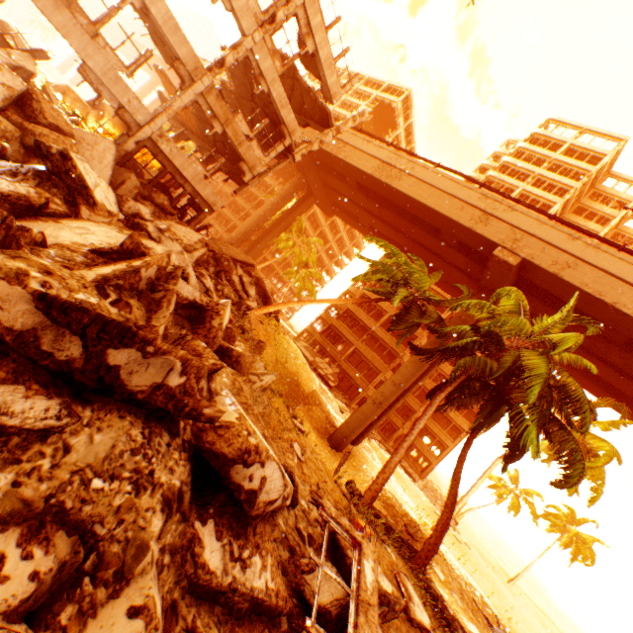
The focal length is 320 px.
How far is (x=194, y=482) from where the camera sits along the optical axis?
3896 millimetres

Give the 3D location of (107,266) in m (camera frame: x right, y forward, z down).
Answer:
(-2.90, 4.39, -0.69)

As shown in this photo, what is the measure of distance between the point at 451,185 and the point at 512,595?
42.9 metres

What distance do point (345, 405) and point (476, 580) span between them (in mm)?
18076

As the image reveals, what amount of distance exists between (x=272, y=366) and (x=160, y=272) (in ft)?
53.7

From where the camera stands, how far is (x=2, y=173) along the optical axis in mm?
6152

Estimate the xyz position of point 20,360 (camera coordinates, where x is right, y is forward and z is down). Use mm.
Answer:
(-2455, 2623, 365)

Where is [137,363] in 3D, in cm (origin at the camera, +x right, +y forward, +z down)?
(-166, 294, 44)

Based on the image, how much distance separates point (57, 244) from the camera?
4.80 metres

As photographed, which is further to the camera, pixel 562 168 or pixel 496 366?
pixel 562 168

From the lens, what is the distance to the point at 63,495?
2395 mm

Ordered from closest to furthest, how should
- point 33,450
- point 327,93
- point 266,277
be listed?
point 33,450 → point 327,93 → point 266,277

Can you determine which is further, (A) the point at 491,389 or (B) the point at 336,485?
(A) the point at 491,389

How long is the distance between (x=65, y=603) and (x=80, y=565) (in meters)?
0.23

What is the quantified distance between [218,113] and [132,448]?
16480 mm

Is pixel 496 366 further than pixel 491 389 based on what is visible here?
No

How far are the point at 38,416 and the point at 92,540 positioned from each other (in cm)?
107

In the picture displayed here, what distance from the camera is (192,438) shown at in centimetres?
355

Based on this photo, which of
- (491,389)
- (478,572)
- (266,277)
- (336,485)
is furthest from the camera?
(266,277)

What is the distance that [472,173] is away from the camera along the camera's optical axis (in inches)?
2002

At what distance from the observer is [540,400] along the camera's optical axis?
11664mm

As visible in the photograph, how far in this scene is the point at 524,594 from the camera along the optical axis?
1703 inches

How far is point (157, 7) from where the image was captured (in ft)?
38.0
